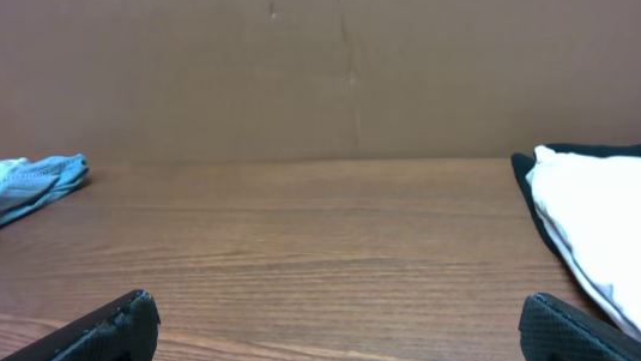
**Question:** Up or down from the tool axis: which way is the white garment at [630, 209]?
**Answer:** down

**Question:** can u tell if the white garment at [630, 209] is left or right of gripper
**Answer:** right

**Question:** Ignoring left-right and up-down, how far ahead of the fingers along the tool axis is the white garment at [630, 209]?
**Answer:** 10.4 inches

